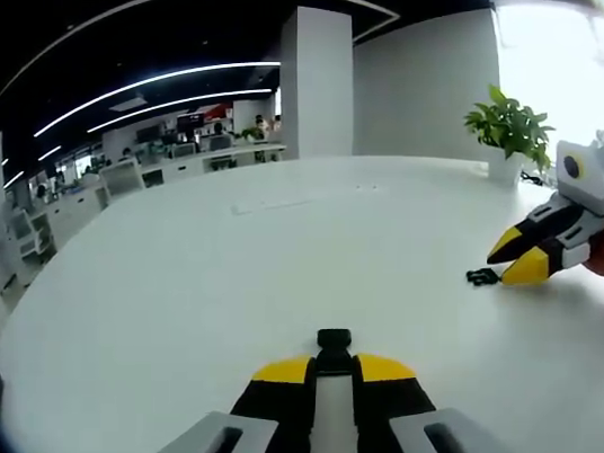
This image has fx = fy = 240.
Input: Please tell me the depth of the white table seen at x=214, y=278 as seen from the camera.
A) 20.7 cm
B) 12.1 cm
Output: A
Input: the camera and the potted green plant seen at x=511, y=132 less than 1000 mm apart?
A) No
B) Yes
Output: B
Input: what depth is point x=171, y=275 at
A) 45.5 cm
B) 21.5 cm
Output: B
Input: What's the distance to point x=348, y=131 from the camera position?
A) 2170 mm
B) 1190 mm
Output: A
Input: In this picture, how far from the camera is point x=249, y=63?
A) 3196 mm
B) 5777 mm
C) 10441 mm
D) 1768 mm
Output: A
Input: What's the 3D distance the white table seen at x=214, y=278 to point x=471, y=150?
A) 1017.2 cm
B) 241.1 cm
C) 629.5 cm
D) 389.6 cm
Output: B
